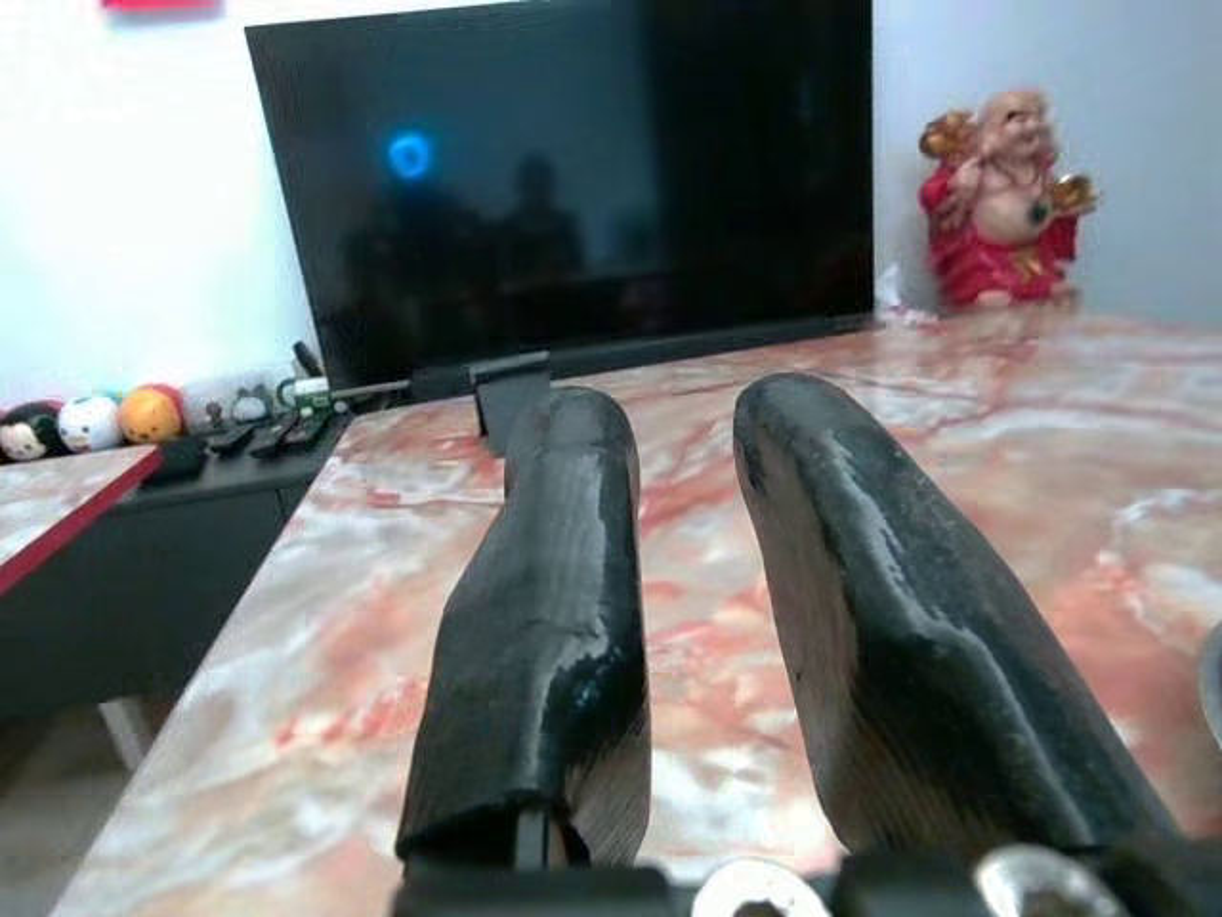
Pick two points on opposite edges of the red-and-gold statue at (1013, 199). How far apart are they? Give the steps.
Physical size ~ 31.0 cm
Endpoints: (929, 214), (1091, 186)
Size in the image = sqrt((1091 - 929)**2 + (214 - 186)**2) = 164 px
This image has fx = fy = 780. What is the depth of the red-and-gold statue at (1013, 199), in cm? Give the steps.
Distance from the camera = focal length * physical size / size in the image = 780 * 31.0 / 164 = 147.4 cm
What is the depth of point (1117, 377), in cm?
66.4
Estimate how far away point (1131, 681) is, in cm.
30.9
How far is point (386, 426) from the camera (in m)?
0.834
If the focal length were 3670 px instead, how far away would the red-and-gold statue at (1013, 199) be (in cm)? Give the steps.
Distance from the camera = focal length * physical size / size in the image = 3670 * 31.0 / 164 = 693.7 cm
